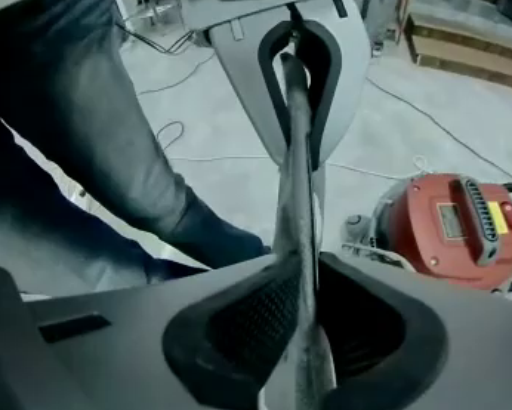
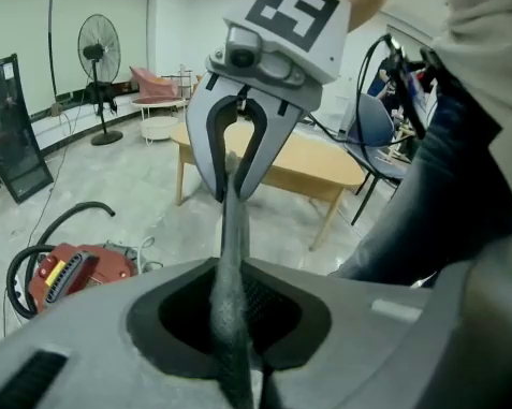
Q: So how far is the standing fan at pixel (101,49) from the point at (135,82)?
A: 1524 millimetres
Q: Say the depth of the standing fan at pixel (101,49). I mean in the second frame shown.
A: 687 millimetres
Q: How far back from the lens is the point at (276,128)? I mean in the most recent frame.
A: 130 millimetres
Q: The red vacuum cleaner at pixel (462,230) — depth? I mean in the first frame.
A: 261 millimetres
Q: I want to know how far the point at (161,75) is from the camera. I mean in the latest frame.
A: 2148 millimetres
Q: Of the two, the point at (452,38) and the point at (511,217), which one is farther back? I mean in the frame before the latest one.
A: the point at (452,38)
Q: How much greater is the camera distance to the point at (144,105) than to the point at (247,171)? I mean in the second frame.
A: 978 millimetres
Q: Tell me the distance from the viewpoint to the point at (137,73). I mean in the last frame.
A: 1481 millimetres
